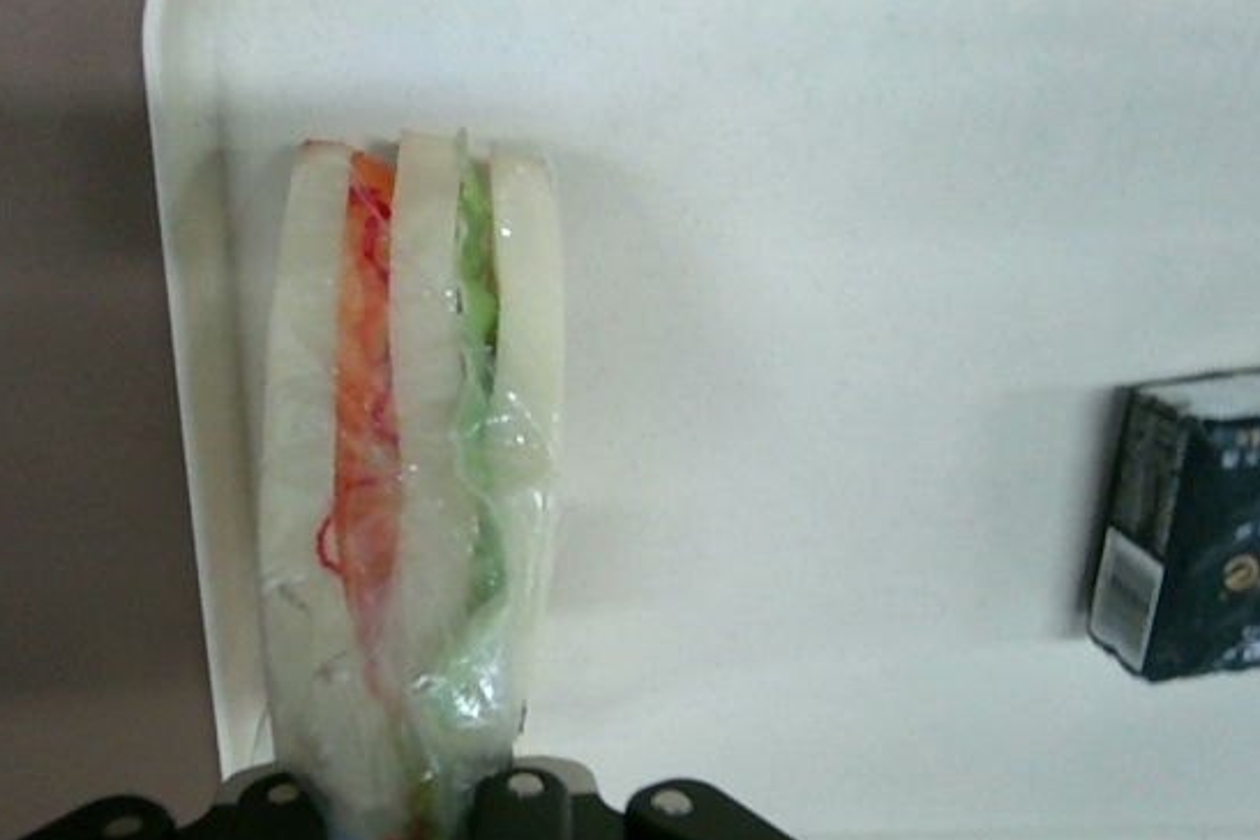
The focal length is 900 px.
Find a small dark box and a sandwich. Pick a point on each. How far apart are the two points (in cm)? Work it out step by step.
Small dark box: pixel (1189, 525), depth: about 21.2 cm
Sandwich: pixel (405, 520), depth: about 12.2 cm
Offset across the image: about 17.4 cm
Depth offset = 21.2 - 12.2 = 9.0 cm
Straight-line distance = sqrt(offset across the image^2 + depth offset^2) = sqrt(17.4^2 + 9.0^2) = 19.6 cm
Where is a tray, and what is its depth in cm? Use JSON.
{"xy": [901, 197], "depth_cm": 20.5}
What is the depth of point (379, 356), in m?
0.130
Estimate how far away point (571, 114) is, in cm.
19.4
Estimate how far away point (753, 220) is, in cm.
20.4
